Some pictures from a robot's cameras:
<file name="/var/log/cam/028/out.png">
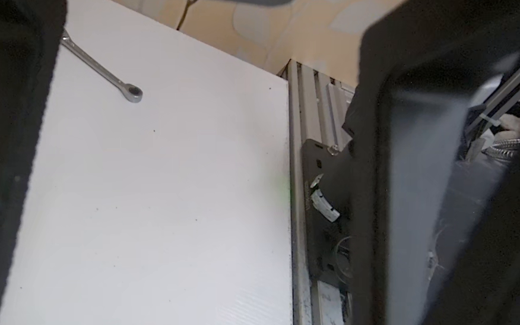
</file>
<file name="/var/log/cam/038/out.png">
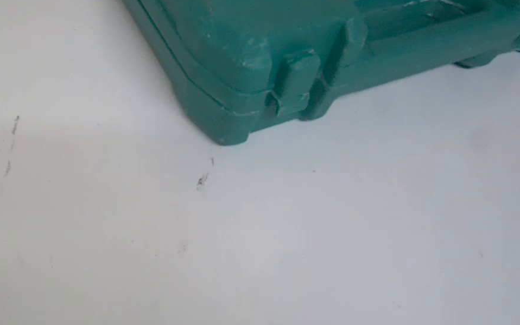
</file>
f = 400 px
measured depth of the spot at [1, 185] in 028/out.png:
7cm
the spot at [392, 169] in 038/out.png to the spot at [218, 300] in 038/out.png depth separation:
7cm
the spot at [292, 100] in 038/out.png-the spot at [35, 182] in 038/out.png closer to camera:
The spot at [35, 182] in 038/out.png
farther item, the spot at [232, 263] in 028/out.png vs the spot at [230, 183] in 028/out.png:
The spot at [230, 183] in 028/out.png
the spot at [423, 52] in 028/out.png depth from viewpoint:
9cm
